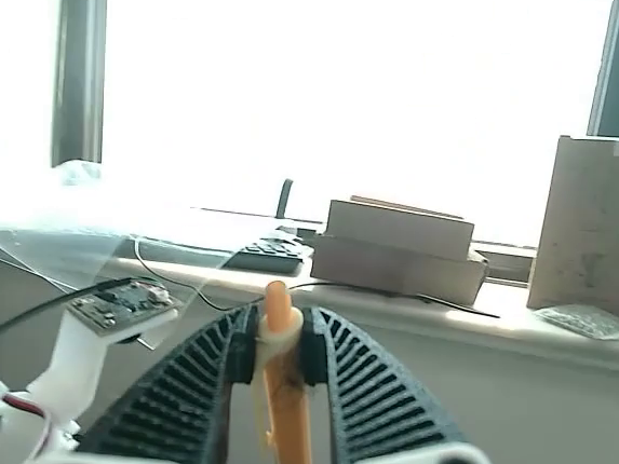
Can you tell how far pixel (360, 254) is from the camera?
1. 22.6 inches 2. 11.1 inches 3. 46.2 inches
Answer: 1
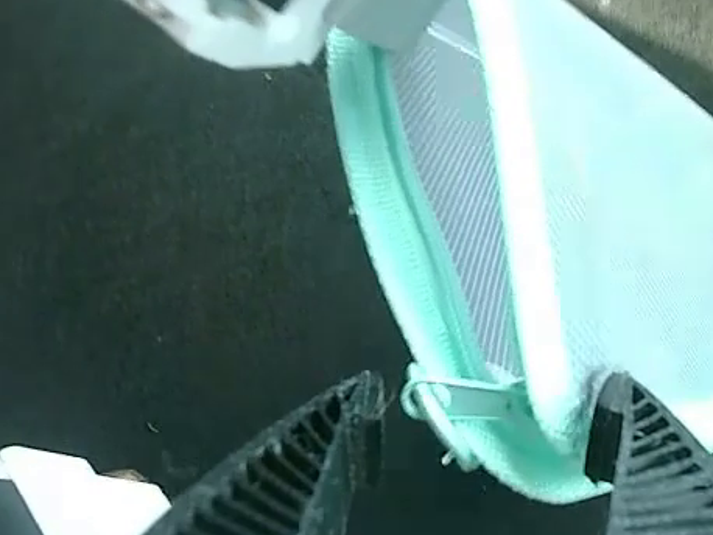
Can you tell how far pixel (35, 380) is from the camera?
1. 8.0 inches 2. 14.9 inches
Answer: 2
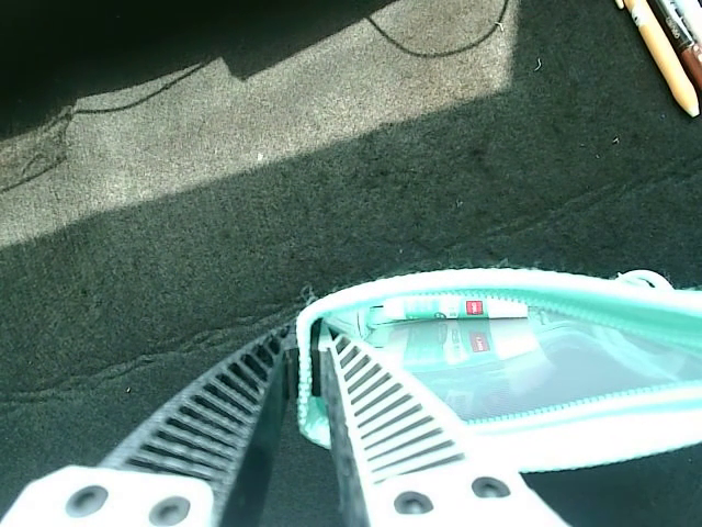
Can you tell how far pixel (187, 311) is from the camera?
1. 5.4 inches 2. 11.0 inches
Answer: 2
